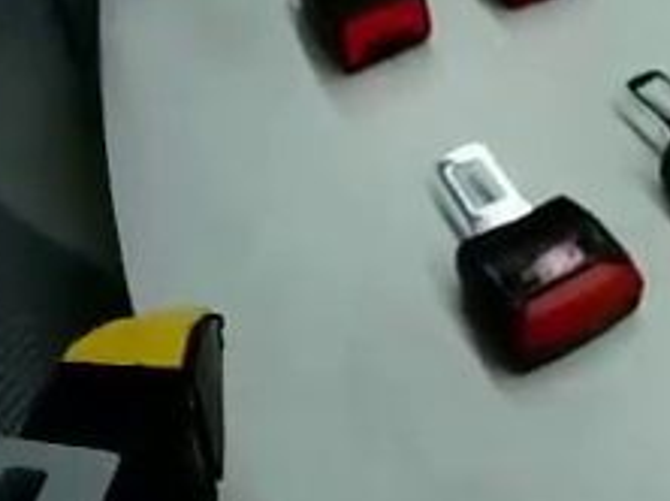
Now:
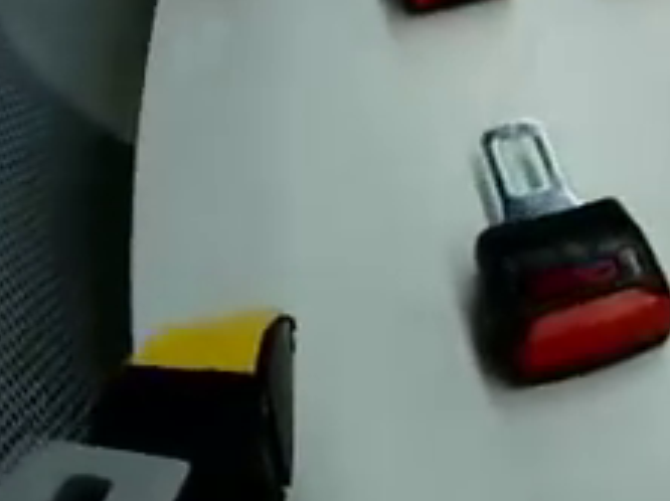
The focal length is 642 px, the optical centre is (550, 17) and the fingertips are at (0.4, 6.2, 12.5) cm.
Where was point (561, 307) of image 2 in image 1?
[542, 294]
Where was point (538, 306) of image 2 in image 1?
[523, 297]
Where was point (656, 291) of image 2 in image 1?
[620, 265]
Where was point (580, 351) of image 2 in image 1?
[567, 329]
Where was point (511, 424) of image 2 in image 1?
[519, 404]
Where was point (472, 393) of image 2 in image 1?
[479, 382]
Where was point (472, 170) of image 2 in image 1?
[432, 196]
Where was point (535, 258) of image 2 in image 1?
[510, 259]
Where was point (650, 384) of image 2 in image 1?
[631, 347]
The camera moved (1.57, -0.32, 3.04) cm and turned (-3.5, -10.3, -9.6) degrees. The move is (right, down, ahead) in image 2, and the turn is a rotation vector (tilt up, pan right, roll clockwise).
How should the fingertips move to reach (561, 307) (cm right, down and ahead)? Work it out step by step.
Match in image 1: (542, 294)
Lens distortion: too large to triangulate
Estimated depth ≈ 16.2 cm
Right of the camera ≈ 0.3 cm
Down from the camera ≈ 7.9 cm
Offset = (right, down, depth) - fingertips = (0.3, 7.9, 16.2) - (0.4, 6.2, 12.5) = (-0.1, 1.7, 3.7) cm
Between the fingers? no
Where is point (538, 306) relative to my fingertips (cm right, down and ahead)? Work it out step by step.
Match in image 1: (523, 297)
Lens distortion: too large to triangulate
Estimated depth ≈ 16.1 cm
Right of the camera ≈ -0.3 cm
Down from the camera ≈ 7.8 cm
Offset = (right, down, depth) - fingertips = (-0.3, 7.8, 16.1) - (0.4, 6.2, 12.5) = (-0.7, 1.6, 3.6) cm
Between the fingers? no
